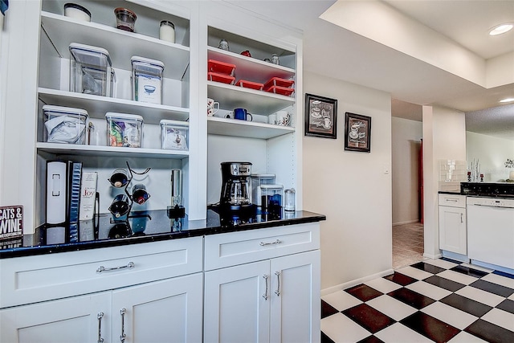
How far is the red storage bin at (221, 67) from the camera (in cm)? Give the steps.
Edge pixels: (207, 65), (235, 69)
True size ≈ 17.0 cm
Size in the image = √((235 - 207)² + (69 - 65)²) = 28 px
Focal length ≈ 230 px
Distance from the camera = focal length · true size / size in the image = 230 · 17.0 / 28 = 139.6 cm
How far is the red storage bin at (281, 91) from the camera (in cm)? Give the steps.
Edge pixels: (264, 89), (292, 93)
True size ≈ 19.1 cm
Size in the image = √((292 - 264)² + (93 - 89)²) = 28 px
Distance from the camera = focal length · true size / size in the image = 230 · 19.1 / 28 = 156.9 cm
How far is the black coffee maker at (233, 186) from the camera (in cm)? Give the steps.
Edge pixels: (235, 161), (235, 206)
True size ≈ 29.5 cm
Size in the image = 206 - 161 = 45 px
Distance from the camera = focal length · true size / size in the image = 230 · 29.5 / 45 = 150.8 cm
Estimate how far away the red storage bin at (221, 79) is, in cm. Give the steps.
Edge pixels: (207, 75), (234, 81)
True size ≈ 16.7 cm
Size in the image = √((234 - 207)² + (81 - 75)²) = 28 px
Distance from the camera = focal length · true size / size in the image = 230 · 16.7 / 28 = 137.2 cm
